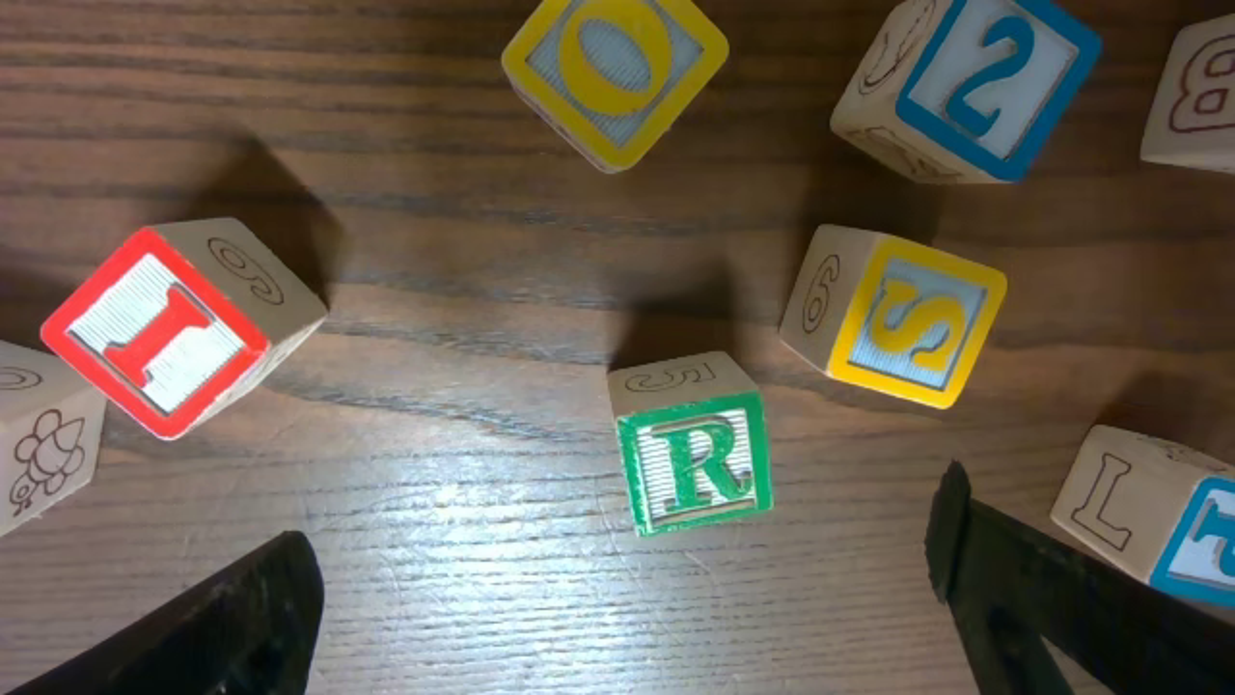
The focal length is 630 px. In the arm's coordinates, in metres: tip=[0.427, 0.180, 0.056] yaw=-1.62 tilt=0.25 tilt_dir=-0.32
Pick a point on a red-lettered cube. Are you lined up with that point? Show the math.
Red-lettered cube: pixel (190, 311)
Where the gripper would land: (595, 437)
Error right in the image ≈ -0.075 m
Error up in the image ≈ 0.036 m
Image right, in the arm's axes = (cos(yaw), sin(yaw)) = (cos(-1.62), sin(-1.62)) = (-0.049, -0.999)
Image up, in the arm's axes = (-sin(yaw), cos(yaw)) = (0.999, -0.049)
Move = error right × image right + error up × image up = -0.075 × (-0.049, -0.999) + 0.036 × (0.999, -0.049) = (0.040, 0.073) m
Goal = tip + move = (0.427, 0.180) + (0.040, 0.073) = (0.467, 0.253) m
Distance to move = √(0.040² + 0.073²) = 0.083 m
Lined up (within 0.02 m)? 0.083 ≥ 0.02, so no
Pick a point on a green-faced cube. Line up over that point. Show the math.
Green-faced cube: pixel (687, 404)
Where the gripper would land: (595, 437)
Error right in the image ≈ 0.017 m
Error up in the image ≈ 0.017 m
Image right, in the arm's axes = (cos(yaw), sin(yaw)) = (cos(-1.62), sin(-1.62)) = (-0.049, -0.999)
Image up, in the arm's axes = (-sin(yaw), cos(yaw)) = (0.999, -0.049)
Move = error right × image right + error up × image up = 0.017 × (-0.049, -0.999) + 0.017 × (0.999, -0.049) = (0.016, -0.018) m
Goal = tip + move = (0.427, 0.180) + (0.016, -0.018) = (0.443, 0.162) m
Distance to move = √(0.016² + (-0.018)²) = 0.024 m
Lined up before moving (within 0.02 m)? 0.024 ≥ 0.02, so no
